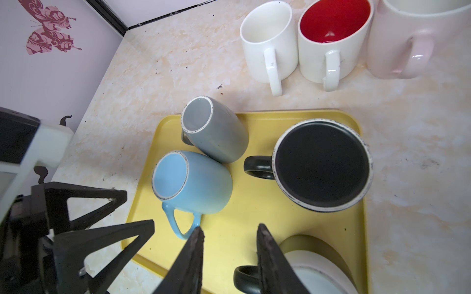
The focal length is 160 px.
Does the grey mug at column 213, row 130 sit sideways between the matte black end mug at column 319, row 164 and the image's left edge?
a. yes b. no
Answer: a. yes
Which edge of the photo, right or left, is the matte black end mug at column 319, row 164 nearer to?
a. right b. left
Answer: a. right
Cropping in from just one edge, from which edge, bottom or top, would the grey mug at column 213, row 130 survive longer than the blue mug at column 192, row 181?
a. bottom b. top
Answer: a. bottom
If a plan requires the blue mug at column 192, row 181 to be left of the gripper in the camera view, is that requirement met?
a. yes b. no
Answer: a. yes
